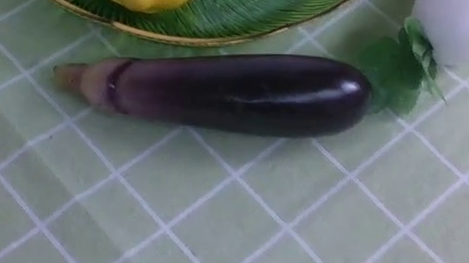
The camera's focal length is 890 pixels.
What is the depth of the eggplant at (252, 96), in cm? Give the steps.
Real size: about 15.1 cm
Edge pixels: (80, 96), (372, 96)
Size in the image = 372 - 80 = 292 px
Depth = focal length * real size / size in the image = 890 * 15.1 / 292 = 46.0 cm
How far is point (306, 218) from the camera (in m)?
0.466
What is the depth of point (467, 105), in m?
0.523
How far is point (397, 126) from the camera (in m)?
0.506
